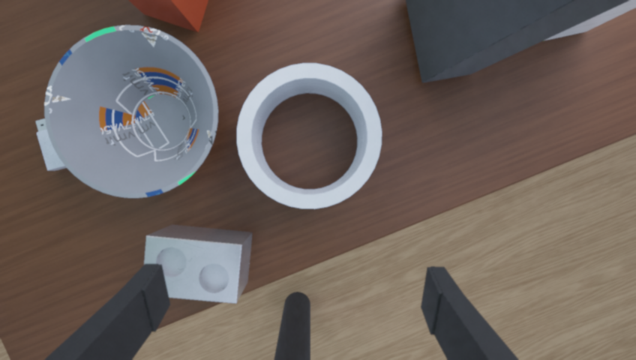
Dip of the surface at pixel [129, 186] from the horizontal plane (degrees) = 58
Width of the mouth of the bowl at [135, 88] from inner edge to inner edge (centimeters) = 10.4
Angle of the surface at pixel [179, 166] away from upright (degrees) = 34
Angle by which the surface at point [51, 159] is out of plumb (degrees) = 90
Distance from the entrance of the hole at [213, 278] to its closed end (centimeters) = 0.6
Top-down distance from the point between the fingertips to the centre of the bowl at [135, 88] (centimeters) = 13.5
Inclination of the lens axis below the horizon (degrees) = 87
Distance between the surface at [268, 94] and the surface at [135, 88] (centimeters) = 10.8
